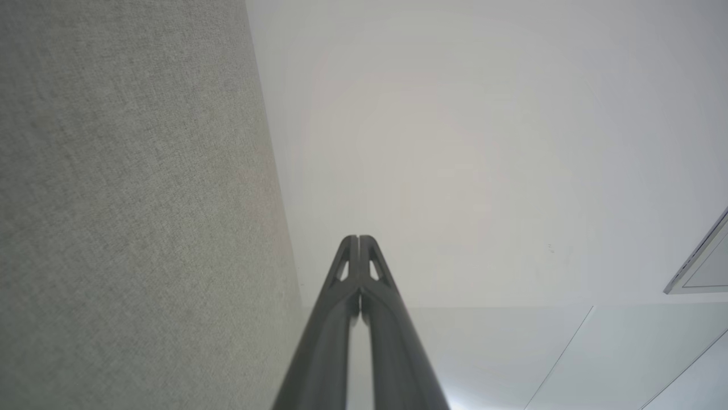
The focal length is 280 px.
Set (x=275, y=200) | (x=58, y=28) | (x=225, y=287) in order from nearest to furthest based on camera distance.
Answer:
(x=58, y=28), (x=225, y=287), (x=275, y=200)

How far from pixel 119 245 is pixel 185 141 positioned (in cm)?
8.6

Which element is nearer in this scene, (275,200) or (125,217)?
(125,217)

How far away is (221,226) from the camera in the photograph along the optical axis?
25.0cm

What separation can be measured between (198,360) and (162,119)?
185mm

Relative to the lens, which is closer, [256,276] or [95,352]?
[95,352]

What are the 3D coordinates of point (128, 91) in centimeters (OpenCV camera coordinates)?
(-13.3, -6.1, 15.6)

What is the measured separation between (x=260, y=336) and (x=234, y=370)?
0.209ft

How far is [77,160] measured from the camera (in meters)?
0.129

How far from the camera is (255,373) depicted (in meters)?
0.322

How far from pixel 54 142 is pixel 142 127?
0.050 m

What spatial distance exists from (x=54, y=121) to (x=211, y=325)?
0.185 metres

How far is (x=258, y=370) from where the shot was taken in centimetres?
33.2

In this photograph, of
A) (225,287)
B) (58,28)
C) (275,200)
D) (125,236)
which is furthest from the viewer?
(275,200)

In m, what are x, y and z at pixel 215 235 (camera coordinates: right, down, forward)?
(-0.126, 0.033, 0.241)

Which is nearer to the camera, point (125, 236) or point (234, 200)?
point (125, 236)

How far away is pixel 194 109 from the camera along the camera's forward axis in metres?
0.215

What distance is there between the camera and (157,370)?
0.586ft

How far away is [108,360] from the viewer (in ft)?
0.477

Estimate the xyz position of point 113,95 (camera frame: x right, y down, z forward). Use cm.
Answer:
(-13.3, -5.5, 14.6)

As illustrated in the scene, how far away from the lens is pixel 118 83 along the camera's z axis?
0.149 metres

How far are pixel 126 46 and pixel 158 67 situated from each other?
2.4cm

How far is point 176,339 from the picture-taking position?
0.195m
